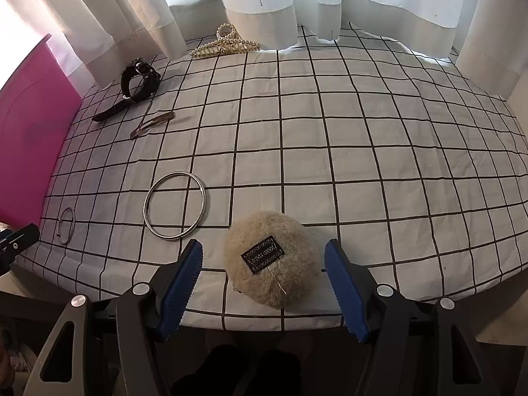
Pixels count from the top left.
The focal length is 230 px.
> how wide would u say the beige fluffy pom-pom is
Answer in a sentence.
My estimate is 6.2 centimetres.
